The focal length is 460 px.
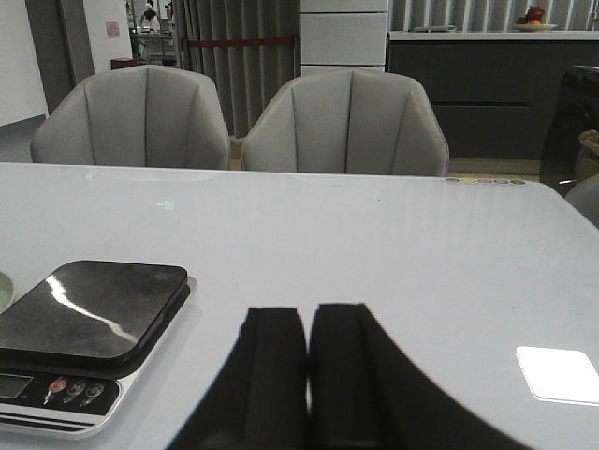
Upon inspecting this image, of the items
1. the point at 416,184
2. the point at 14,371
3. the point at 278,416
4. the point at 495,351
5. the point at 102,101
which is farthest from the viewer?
the point at 102,101

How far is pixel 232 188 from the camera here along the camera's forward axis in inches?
32.18

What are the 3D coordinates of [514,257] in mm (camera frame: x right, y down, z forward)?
(272, 54, 580)

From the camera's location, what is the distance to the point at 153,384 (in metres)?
0.38

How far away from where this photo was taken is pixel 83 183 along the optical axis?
0.85m

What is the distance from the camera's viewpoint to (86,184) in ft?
2.76

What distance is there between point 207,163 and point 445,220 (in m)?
0.65

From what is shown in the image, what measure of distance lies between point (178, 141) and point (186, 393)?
0.92 meters

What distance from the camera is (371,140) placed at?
3.779ft

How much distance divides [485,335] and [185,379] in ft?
0.91

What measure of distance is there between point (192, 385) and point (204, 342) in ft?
0.18

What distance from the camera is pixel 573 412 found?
0.35m

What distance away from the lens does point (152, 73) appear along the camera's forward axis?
1215mm

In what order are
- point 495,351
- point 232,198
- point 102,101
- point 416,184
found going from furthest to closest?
point 102,101, point 416,184, point 232,198, point 495,351

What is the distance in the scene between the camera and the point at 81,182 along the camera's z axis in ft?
2.80

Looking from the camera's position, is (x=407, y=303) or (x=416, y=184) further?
(x=416, y=184)

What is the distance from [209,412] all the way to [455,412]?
0.04 metres

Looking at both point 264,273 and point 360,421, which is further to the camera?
point 264,273

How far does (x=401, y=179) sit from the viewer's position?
85.9 centimetres

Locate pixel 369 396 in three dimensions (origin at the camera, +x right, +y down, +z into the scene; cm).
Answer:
(1.4, 3.4, 8.7)

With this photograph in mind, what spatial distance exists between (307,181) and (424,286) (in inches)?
15.08

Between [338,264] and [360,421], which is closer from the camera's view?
[360,421]

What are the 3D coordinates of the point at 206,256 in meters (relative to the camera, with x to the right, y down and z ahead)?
(-0.115, 0.054, 0.585)
